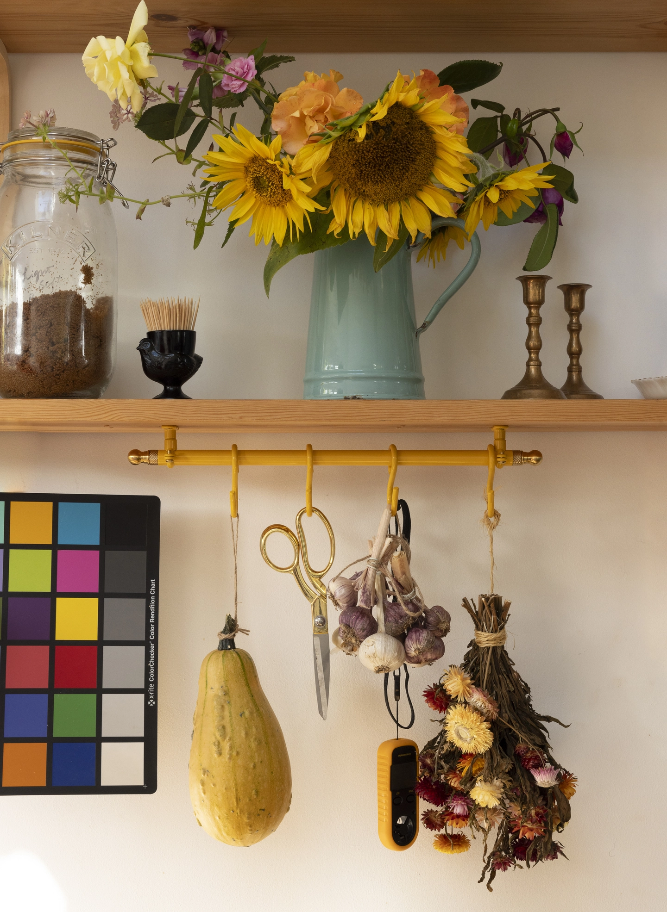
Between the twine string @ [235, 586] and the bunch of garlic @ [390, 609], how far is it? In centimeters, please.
15.2cm
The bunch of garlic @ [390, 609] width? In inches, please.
3.9in
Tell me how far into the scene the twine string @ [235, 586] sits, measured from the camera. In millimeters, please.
953mm
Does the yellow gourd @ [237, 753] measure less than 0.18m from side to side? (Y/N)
Y
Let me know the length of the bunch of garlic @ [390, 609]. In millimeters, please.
138mm
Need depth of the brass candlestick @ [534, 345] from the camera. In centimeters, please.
97.0cm
